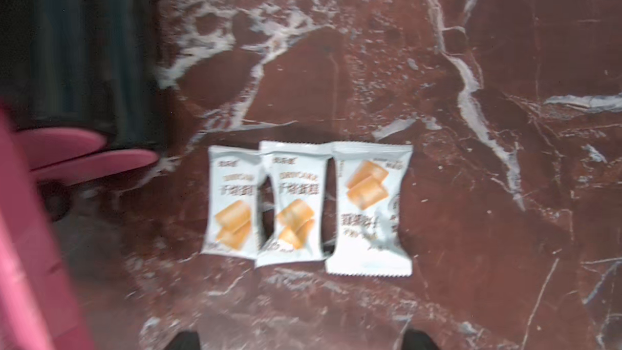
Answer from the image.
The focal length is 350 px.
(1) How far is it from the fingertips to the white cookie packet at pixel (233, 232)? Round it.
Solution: 16 cm
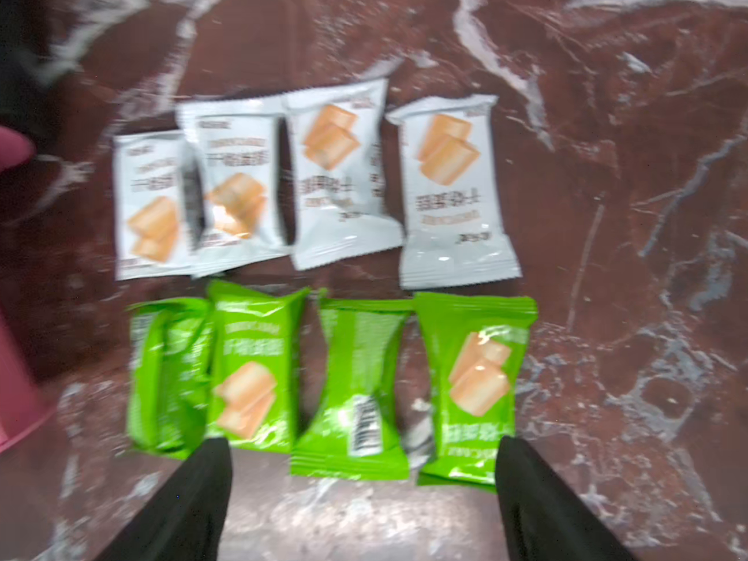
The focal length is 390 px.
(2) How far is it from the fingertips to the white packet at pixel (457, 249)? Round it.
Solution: 11 cm
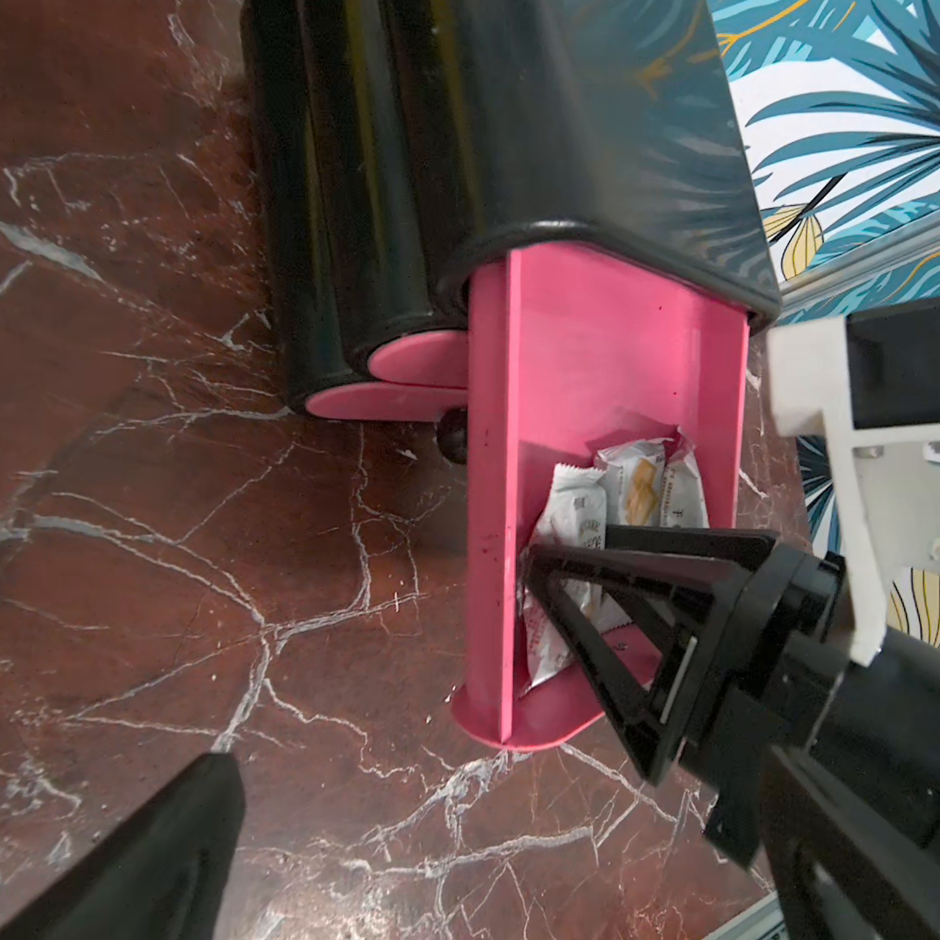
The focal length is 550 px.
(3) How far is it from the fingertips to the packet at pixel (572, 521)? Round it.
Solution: 13 cm
